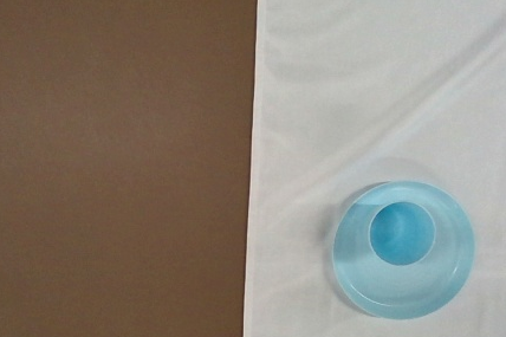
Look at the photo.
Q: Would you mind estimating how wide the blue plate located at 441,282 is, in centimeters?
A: Approximately 18.9 cm.
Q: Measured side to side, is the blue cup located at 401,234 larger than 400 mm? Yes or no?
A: no
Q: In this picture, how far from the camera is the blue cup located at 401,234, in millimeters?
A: Maybe 595 mm.
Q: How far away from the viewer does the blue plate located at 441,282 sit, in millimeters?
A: It's 613 mm away.
